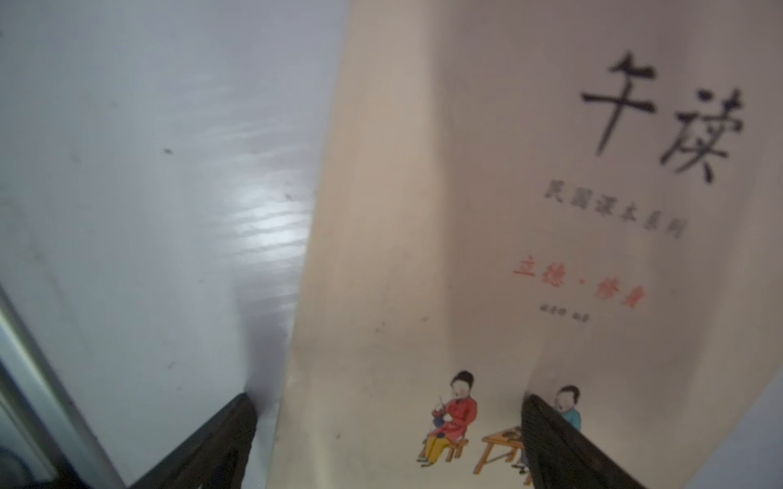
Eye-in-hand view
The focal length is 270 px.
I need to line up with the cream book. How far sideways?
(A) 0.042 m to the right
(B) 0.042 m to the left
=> A
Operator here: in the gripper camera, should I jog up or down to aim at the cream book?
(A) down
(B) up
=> B
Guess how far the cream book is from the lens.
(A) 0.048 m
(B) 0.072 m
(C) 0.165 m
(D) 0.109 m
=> B
